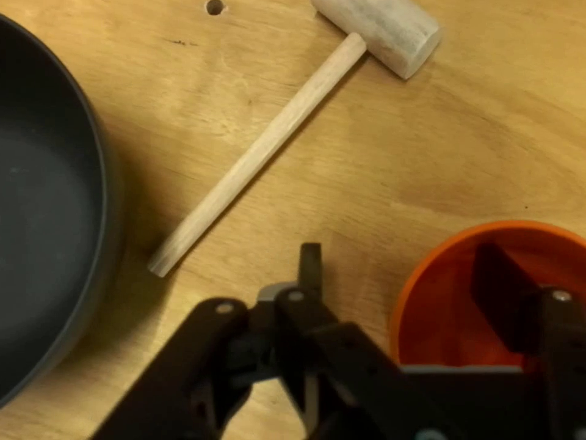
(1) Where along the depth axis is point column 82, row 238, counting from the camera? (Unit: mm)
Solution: 231
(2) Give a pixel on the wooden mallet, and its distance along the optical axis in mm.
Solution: column 270, row 146, 221mm
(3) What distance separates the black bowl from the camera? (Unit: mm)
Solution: 233
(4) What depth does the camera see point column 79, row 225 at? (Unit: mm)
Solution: 232
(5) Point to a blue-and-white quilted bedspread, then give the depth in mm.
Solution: Not found.
